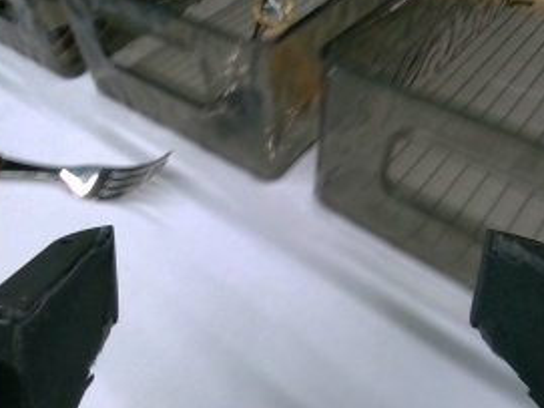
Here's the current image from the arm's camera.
* **depth of the fork seen at <25, 165>:** 23cm
* **3D dist the fork seen at <25, 165> to pixel <510, 199>:** 25cm
* **pixel <127, 107>–pixel <302, 9> distance:** 16cm
* **depth reading for pixel <165, 105>:** 23cm
